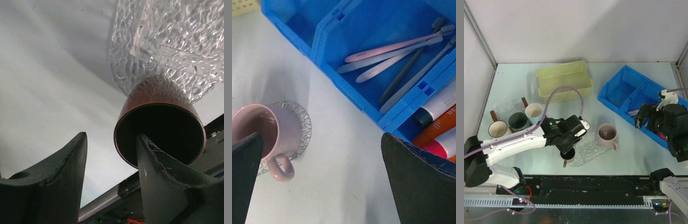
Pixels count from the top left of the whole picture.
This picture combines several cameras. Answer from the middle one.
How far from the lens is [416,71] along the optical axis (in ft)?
1.169

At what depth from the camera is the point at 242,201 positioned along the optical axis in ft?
0.344

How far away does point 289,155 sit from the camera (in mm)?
352

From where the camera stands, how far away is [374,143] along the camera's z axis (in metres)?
0.354

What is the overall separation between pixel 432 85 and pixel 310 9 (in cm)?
29.4

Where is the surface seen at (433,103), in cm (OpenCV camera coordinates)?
(13.4, -1.3, 31.8)

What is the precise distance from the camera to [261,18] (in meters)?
0.418

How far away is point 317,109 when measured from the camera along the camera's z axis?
37.4cm

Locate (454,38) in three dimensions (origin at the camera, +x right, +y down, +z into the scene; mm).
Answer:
(178, -120, 346)

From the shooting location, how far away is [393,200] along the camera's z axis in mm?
337

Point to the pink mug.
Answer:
(262, 131)

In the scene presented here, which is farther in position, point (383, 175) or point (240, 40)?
point (240, 40)

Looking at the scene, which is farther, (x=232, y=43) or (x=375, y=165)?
(x=232, y=43)

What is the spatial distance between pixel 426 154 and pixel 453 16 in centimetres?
33.5

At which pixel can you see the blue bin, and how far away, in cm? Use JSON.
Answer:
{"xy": [328, 32], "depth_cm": 27.4}

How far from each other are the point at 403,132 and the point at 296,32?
28.2 cm

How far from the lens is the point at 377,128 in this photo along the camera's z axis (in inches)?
14.03

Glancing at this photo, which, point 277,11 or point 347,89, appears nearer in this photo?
point 347,89

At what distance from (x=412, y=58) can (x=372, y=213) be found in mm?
269
